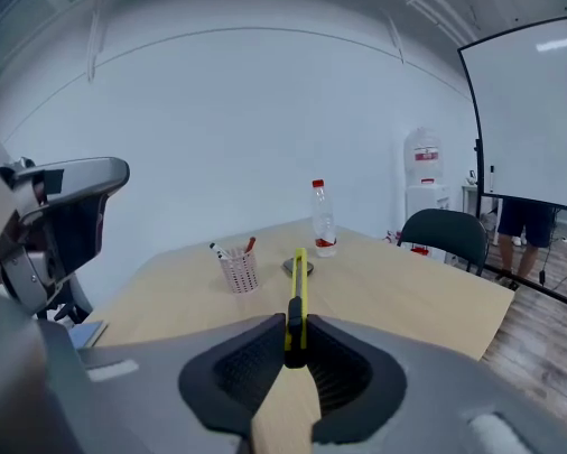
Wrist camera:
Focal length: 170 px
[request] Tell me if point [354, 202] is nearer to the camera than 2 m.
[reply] Yep
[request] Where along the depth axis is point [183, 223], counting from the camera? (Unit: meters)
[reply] 0.90 m
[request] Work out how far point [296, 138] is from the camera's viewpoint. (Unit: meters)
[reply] 0.95 m
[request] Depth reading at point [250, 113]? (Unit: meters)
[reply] 0.85 m
